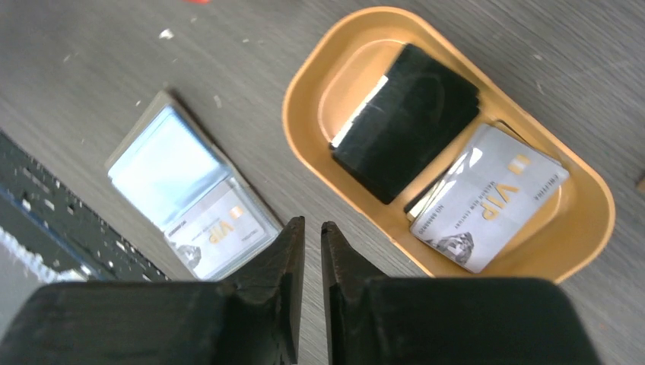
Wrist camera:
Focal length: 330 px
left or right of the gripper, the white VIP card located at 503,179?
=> Right
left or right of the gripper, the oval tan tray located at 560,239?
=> Right
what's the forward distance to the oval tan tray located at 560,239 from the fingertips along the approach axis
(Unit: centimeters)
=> About 2.2 cm
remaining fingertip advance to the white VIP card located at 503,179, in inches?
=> About 2.0 in
